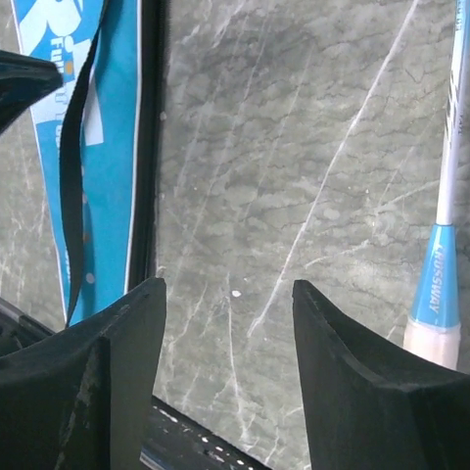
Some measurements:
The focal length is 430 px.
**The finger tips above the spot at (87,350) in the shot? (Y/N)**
Y

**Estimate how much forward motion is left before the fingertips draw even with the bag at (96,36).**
~9.5 in

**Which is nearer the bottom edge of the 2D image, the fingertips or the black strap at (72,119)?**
The fingertips

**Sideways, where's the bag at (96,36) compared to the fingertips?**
Left by 4.3 in

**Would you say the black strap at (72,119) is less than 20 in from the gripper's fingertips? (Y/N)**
Y

